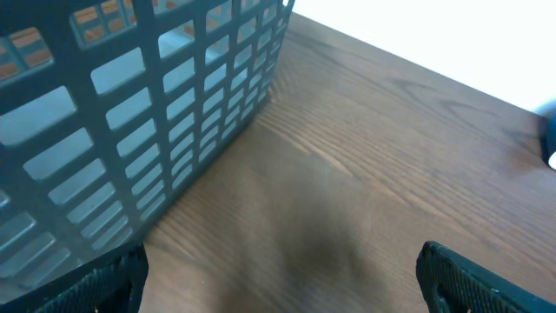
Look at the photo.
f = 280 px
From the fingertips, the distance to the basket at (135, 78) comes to 10.4 centimeters.
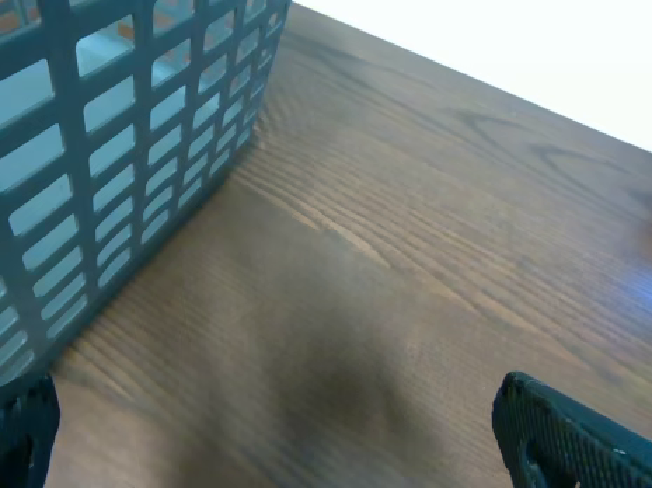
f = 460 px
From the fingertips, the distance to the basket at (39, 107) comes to 10.4 centimeters.
